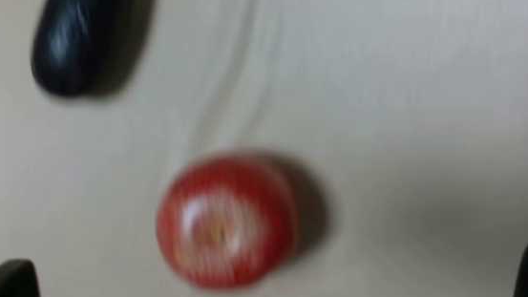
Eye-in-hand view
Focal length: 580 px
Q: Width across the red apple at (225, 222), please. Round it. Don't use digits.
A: seven centimetres
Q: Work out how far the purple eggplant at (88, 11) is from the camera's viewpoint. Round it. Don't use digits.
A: thirty-one centimetres
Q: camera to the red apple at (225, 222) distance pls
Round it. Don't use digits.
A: twenty-seven centimetres
